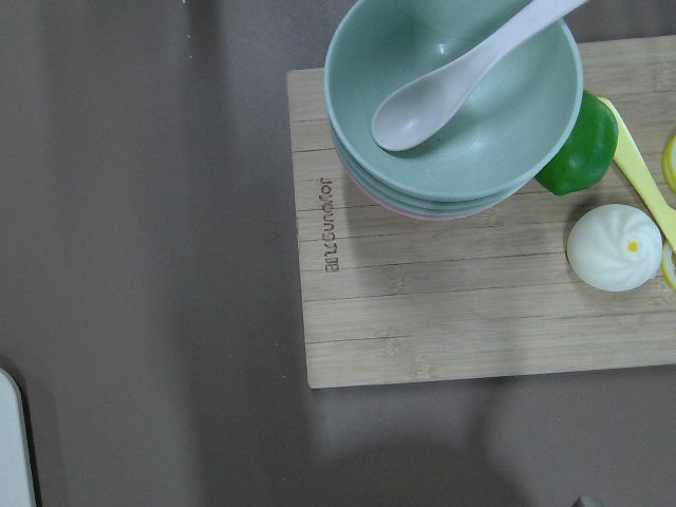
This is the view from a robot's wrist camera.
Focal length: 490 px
distance from camera to the point at x=659, y=471 - 358 millimeters.
viewer distance to the point at x=2, y=285 - 389 millimeters.
range to the point at x=168, y=228 - 385 millimeters.
distance from camera to the point at x=624, y=346 - 349 millimeters.
camera depth of the point at x=126, y=348 - 382 millimeters.
depth reading for the point at x=68, y=387 - 383 millimeters.
